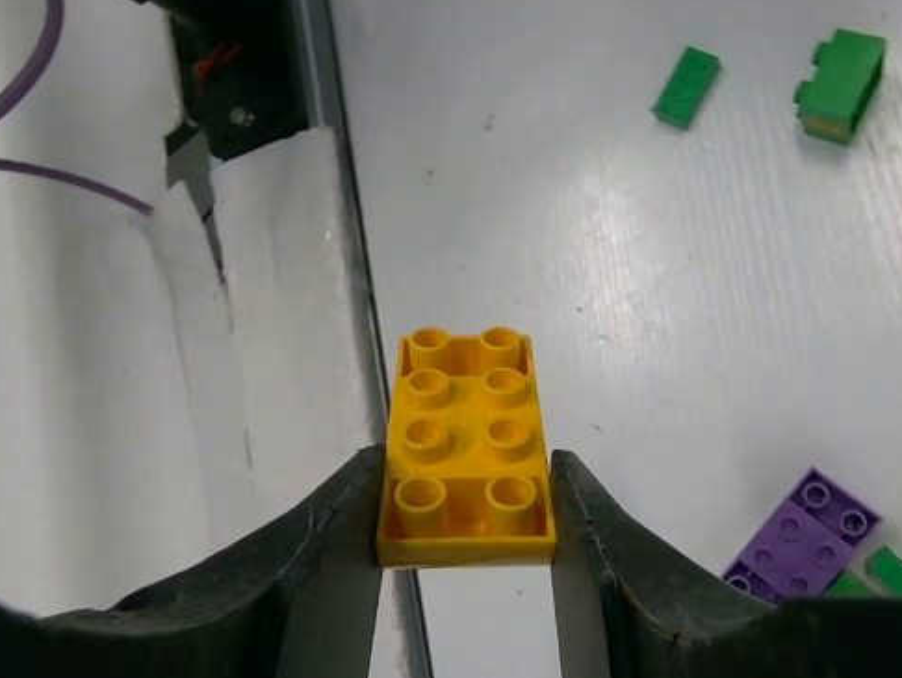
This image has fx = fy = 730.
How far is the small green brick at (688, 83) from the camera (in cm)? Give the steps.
Real size: about 3.3 cm
Edge pixels: (668, 121), (706, 53)
Size in pixels = sqrt((706 - 668)^2 + (121 - 53)^2) = 78 px
Depth = focal length * real size / size in pixels = 730 * 3.3 / 78 = 30.9 cm
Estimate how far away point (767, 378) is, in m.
0.308
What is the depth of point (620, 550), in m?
0.092
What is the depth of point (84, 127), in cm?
52.1
